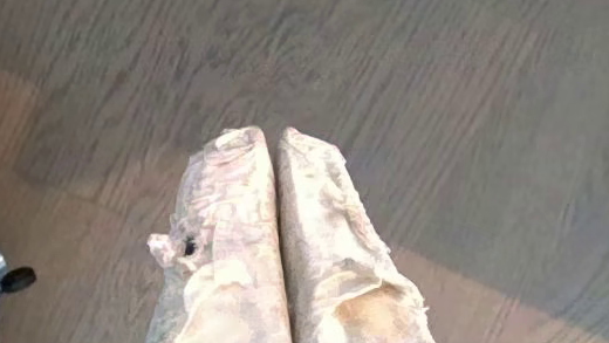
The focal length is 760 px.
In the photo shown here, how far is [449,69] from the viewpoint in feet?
2.30

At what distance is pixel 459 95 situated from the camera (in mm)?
709

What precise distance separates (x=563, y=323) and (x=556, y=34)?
298 millimetres

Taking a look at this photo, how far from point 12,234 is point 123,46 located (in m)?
0.21

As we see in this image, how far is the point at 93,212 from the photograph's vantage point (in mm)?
699

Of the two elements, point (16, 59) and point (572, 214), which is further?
point (572, 214)

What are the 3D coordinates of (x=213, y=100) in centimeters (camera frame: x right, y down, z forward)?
(-8.3, -6.4, 67.9)

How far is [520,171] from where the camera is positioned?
743 mm

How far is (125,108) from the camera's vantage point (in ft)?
2.20

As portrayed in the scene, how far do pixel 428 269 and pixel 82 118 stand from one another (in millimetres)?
365

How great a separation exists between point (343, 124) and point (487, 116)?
132 millimetres

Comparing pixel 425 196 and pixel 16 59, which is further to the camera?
pixel 425 196

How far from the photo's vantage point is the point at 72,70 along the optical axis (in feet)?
2.14

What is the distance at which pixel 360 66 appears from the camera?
68.7 cm

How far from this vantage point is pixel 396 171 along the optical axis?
28.54 inches

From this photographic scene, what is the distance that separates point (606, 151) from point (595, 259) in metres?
0.11

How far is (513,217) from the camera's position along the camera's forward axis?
75.8 centimetres

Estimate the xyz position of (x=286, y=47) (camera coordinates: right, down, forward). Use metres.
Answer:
(-0.018, -0.108, 0.673)

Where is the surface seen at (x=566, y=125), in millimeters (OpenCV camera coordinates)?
(237, -41, 735)

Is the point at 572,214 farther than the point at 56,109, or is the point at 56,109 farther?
the point at 572,214

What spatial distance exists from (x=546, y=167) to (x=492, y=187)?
0.173 ft
